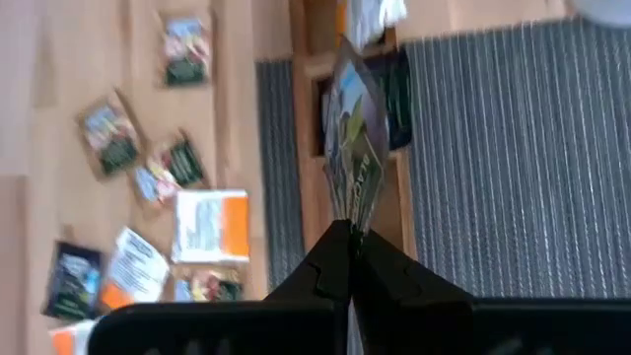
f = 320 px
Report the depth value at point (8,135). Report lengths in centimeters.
about 34.7 centimeters
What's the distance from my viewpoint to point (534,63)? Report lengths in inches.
about 10.1 inches
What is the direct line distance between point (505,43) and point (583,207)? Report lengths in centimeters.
about 14.5 centimeters
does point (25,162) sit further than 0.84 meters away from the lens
no
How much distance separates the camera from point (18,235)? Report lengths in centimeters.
about 33.7 centimeters
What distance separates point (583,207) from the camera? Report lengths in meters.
about 0.246 meters
